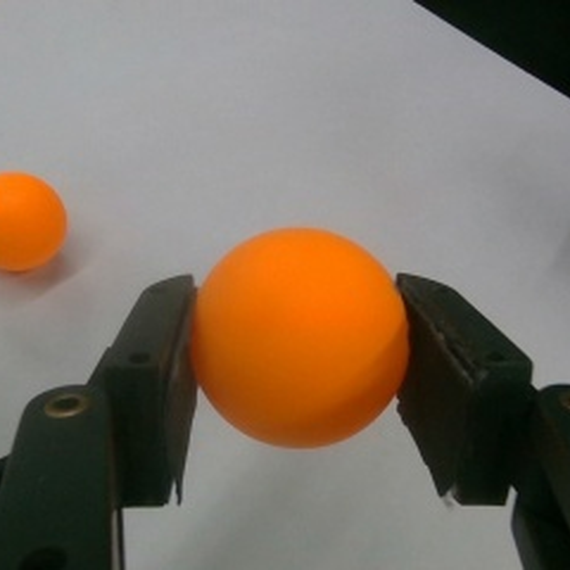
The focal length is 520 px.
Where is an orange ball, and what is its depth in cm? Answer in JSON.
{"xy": [298, 347], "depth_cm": 7.0}
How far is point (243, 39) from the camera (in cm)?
37.9
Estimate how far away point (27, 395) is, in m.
0.188
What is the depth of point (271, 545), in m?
0.179
